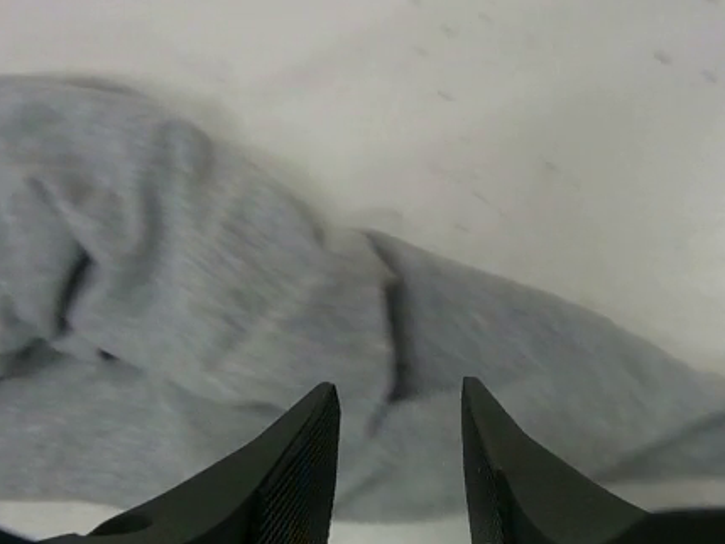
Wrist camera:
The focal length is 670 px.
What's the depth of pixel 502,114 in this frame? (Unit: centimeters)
21.9
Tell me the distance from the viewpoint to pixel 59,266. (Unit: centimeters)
28.7
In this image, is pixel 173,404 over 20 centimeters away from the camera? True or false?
True
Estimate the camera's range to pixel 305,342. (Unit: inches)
9.0
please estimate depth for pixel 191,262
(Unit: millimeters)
256
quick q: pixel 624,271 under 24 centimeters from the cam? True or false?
True
